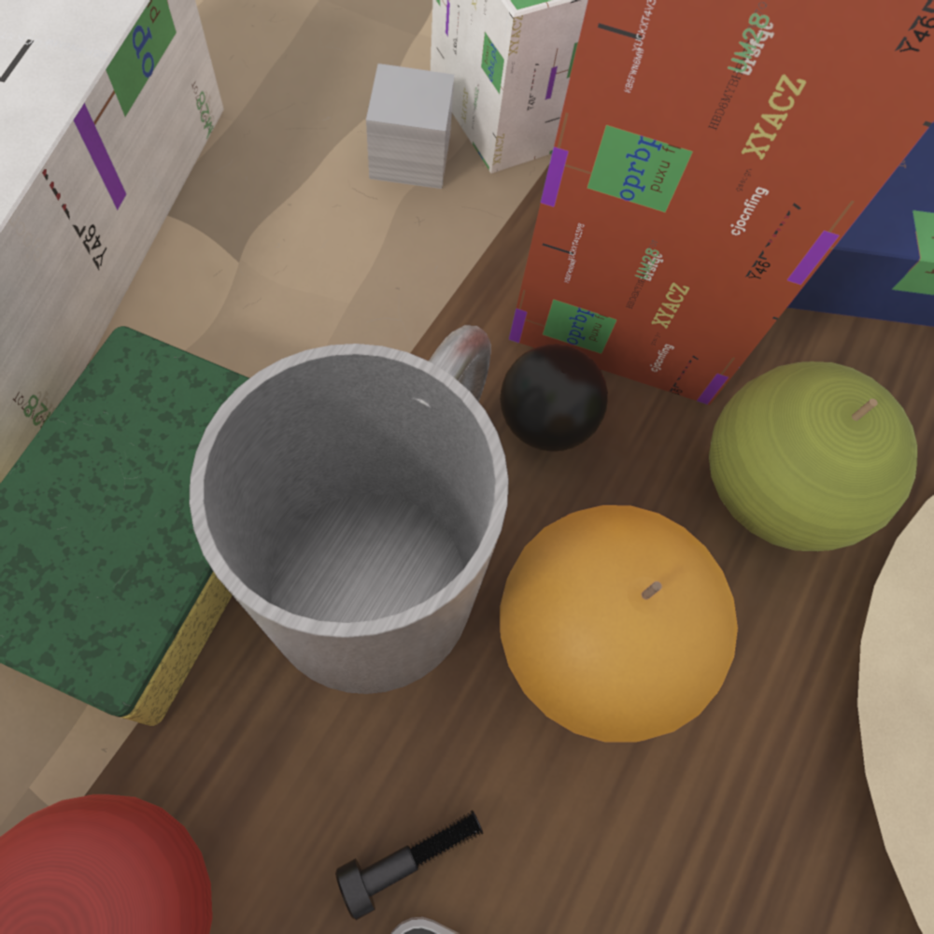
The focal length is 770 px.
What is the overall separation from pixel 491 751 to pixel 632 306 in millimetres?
161

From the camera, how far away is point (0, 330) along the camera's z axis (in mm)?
243

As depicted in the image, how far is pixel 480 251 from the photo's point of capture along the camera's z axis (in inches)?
13.16

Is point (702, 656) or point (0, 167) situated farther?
point (0, 167)

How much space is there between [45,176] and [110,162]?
38 millimetres

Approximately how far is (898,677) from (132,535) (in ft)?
0.840

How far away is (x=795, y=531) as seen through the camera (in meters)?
0.253

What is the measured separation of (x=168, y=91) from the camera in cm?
30.4

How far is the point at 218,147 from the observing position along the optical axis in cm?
34.6

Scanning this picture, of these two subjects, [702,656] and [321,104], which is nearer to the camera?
[702,656]

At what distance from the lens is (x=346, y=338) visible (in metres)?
0.312

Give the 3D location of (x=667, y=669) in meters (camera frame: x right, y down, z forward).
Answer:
(0.054, 0.055, 0.207)

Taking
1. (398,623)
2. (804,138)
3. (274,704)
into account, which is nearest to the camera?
(398,623)

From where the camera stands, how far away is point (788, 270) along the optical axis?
23.5 cm

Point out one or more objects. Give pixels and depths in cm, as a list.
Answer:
- ball [554,397]: 26.5 cm
- bolt [398,865]: 22.8 cm

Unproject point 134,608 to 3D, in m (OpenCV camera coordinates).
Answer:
(-0.099, 0.042, 0.227)

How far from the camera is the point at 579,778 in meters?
0.253

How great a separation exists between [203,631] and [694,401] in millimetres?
206
